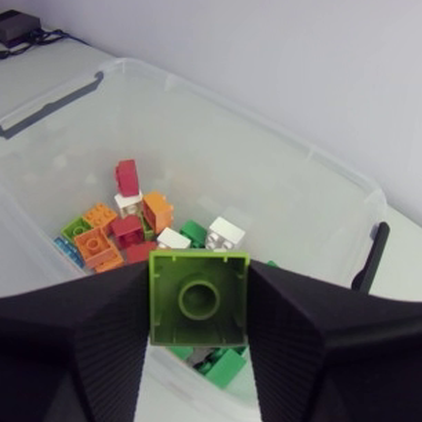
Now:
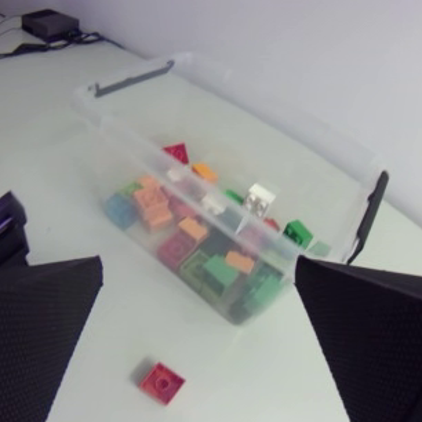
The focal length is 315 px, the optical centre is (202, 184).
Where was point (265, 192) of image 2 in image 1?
[231, 228]
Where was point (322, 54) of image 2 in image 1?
[304, 35]
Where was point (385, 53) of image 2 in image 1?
[382, 30]
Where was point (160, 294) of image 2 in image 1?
hidden
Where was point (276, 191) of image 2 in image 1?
[246, 224]
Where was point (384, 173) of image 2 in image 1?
[383, 223]
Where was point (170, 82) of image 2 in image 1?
[104, 97]
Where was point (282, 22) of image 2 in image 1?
[253, 0]
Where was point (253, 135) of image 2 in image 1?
[210, 159]
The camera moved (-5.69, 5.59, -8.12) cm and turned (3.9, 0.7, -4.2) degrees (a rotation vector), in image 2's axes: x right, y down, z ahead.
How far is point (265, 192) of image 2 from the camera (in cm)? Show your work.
In image 1: (231, 228)
Lens distortion: small
Corrected for the turn = (231, 228) rotated by (-3.9, -0.7, 4.2) degrees = (223, 252)
Parallax in y = 252 − 192 = 60 px
Pixels from centre = 252 − 184 = 68 px
Depth = (focal length × move down − pixels from centre × move ahead) / parallax = (315 × 5.59 − 68 × (-8.12)) / 60 = (1760.85 − (-552.16)) / 60 = 2313.01 / 60 = 38.6 cm
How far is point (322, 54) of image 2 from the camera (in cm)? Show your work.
In image 1: (304, 35)
Lens distortion: too large to triangulate
Depth by eye ≈ 49.8 cm
